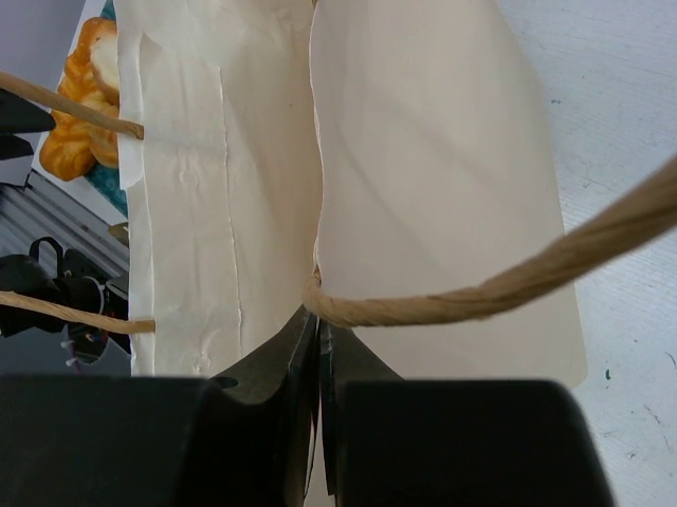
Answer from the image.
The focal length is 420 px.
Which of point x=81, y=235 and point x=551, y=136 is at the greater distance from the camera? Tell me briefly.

Probably point x=81, y=235.

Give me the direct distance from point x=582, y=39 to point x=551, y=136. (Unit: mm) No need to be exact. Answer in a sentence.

The distance is about 85 millimeters.

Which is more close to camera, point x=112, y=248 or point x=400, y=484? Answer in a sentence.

Point x=400, y=484 is nearer the lens.

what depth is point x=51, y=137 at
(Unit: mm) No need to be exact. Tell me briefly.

Around 574 millimeters.

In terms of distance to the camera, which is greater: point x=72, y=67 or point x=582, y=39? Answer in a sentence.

I'd go with point x=72, y=67.

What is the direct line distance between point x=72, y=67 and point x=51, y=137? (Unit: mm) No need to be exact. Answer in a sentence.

That's roughly 102 millimeters.

